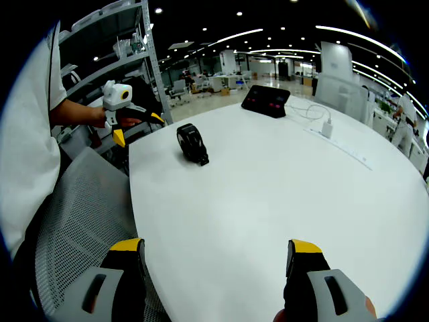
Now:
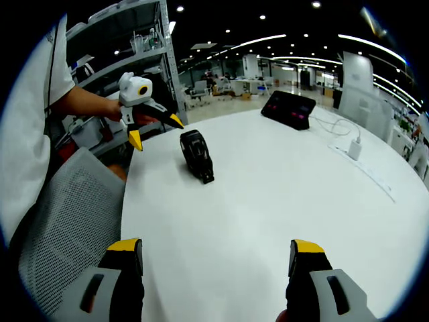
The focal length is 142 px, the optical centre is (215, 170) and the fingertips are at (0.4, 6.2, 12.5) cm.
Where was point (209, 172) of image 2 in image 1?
[205, 157]
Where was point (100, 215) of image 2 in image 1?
[111, 208]
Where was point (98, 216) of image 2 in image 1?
[108, 209]
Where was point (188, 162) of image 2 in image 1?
[185, 151]
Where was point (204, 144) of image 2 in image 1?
[198, 134]
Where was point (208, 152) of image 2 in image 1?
[202, 141]
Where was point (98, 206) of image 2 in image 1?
[108, 200]
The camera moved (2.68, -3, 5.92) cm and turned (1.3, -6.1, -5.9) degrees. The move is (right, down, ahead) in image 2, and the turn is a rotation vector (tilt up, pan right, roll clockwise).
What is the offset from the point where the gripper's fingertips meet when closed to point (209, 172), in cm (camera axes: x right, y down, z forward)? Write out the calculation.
In image 1: (205, 157)
Lens distortion: small
With the camera's turn undone = (205, 157) rotated by (-1.3, 6.1, 5.9) degrees = (221, 160)
Disparity in x = 221 - 209 = 12 px
Pixels from centre = 221 - 215 = 6 px
Depth = (focal length · move right - pixels from centre · move ahead) / disparity = (142 · 2.68 - 6 · 5.92) / 12 = (380.56 - 35.52) / 12 = 345.04 / 12 = 28.8 cm
Right of the camera = (x - centre x) · depth / focal length = (209 - 215) · 28.8 / 142 = -1.2 cm
Down from the camera = (y - centre y) · depth / focal length = (172 - 170) · 28.8 / 142 = 0.4 cm
From the fingertips = (right, down, depth) - fingertips = (-1.2, 0.4, 28.8) - (0.4, 6.2, 12.5) = (-1.6, -5.8, 16.3) cm
Between the fingers? no
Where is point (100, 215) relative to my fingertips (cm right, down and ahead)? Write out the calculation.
In image 1: (111, 208)
Lens distortion: too large to triangulate
Depth ≈ 20.8 cm
Right of the camera ≈ -23.2 cm
Down from the camera ≈ 9.1 cm
From the fingertips = (right, down, depth) - fingertips = (-23.2, 9.1, 20.8) - (0.4, 6.2, 12.5) = (-23.6, 2.9, 8.3) cm
Between the fingers? no
